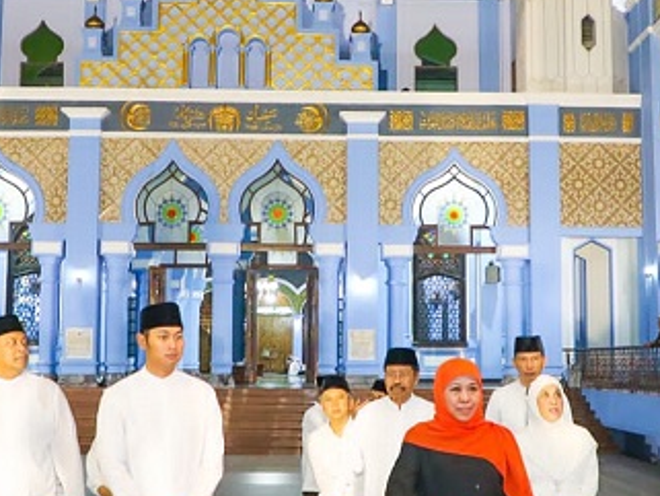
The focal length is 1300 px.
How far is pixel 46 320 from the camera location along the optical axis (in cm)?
1600

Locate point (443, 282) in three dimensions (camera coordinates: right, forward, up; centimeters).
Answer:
(160, 1835, -49)

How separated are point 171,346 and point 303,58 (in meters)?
13.2

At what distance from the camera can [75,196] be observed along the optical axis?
52.4ft

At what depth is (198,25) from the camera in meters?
16.8

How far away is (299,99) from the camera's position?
642 inches

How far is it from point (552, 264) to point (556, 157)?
4.41ft

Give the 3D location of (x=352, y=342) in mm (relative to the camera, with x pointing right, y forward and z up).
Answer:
(277, 15851, -1143)

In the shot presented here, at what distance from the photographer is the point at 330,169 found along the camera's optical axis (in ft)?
53.2

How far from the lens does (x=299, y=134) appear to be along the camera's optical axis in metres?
16.2

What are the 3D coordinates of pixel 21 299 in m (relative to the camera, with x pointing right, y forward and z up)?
(-4.50, 19.13, -0.74)

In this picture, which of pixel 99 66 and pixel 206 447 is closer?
pixel 206 447

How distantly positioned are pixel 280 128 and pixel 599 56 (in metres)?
4.23

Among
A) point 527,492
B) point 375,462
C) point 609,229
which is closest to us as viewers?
point 527,492

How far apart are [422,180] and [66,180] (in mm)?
4401

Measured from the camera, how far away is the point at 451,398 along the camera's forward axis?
3.52m

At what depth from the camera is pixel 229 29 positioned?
55.1 feet

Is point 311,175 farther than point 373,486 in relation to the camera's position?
Yes

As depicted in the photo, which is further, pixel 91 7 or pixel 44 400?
pixel 91 7

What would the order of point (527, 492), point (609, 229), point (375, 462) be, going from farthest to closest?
point (609, 229) > point (375, 462) > point (527, 492)

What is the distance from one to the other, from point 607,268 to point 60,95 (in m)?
7.52

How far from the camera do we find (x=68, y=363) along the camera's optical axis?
51.5 ft

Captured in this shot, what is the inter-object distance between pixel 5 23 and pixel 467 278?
7.61m
